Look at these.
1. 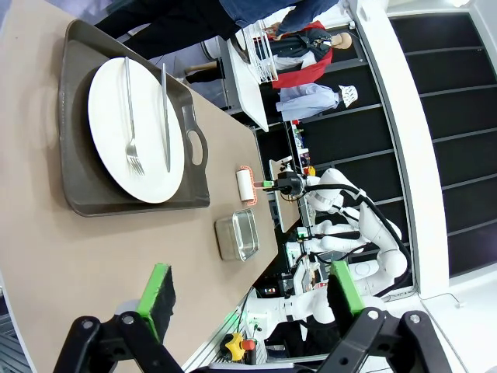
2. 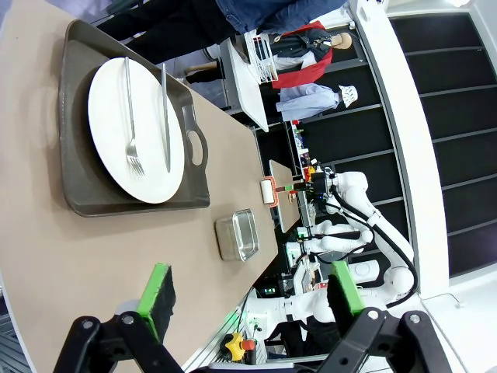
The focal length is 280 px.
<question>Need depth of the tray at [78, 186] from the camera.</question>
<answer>about 31.2 cm</answer>
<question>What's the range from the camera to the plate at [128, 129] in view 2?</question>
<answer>about 41.6 cm</answer>
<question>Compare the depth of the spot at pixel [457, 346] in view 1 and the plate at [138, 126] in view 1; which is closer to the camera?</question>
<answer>the plate at [138, 126] in view 1</answer>
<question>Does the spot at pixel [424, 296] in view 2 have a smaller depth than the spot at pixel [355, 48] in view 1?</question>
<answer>yes</answer>
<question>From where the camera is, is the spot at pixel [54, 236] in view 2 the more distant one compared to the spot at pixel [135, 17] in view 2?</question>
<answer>no</answer>
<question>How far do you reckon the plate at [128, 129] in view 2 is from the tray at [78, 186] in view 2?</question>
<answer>about 14.2 cm</answer>
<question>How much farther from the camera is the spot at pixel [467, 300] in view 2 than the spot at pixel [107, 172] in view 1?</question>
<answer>251.0 cm</answer>
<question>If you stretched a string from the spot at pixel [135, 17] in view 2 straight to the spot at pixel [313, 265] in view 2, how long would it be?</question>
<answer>about 276.3 cm</answer>
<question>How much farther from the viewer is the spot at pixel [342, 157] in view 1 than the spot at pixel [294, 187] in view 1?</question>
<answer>about 365.7 cm</answer>
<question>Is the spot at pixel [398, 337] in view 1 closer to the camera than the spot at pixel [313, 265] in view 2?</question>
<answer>yes</answer>
